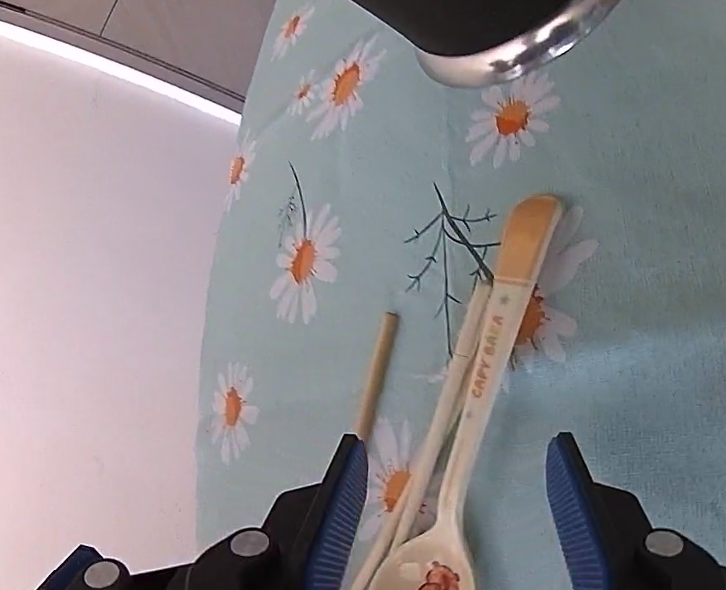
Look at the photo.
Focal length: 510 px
Query: Give an estimate of the distance between the spot at pixel <375, 131> and the spot at pixel <210, 45>. I need it in mm.
Result: 1369 millimeters
Query: For the spot at pixel <492, 513> and the spot at pixel <375, 131>, whose distance to the camera is larger?
Result: the spot at pixel <375, 131>
Query: What's the z-distance of the spot at pixel <665, 506> from the camera? I need it in mm.
Result: 101 millimeters
Query: Which of the spot at pixel <436, 571> or the spot at pixel <210, 45> is the shorter distance from the camera?
Result: the spot at pixel <436, 571>
Query: I want to know how far the spot at pixel <356, 261> is from the camera. I need it in mm.
Result: 226 millimeters
